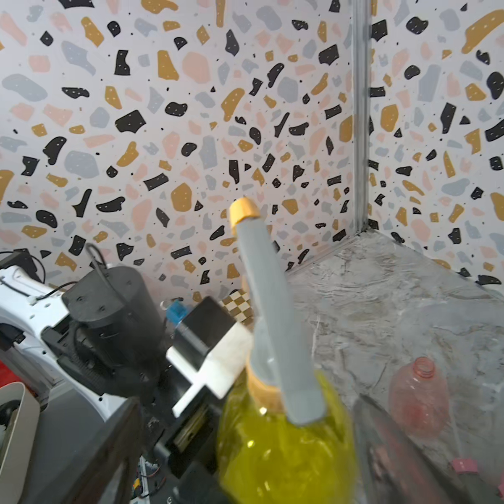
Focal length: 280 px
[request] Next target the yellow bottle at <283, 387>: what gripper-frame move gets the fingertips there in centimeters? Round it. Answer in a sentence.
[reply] I can touch the yellow bottle at <283, 387> with my fingertips by moving 1 centimetre right, 1 centimetre up and 0 centimetres forward.
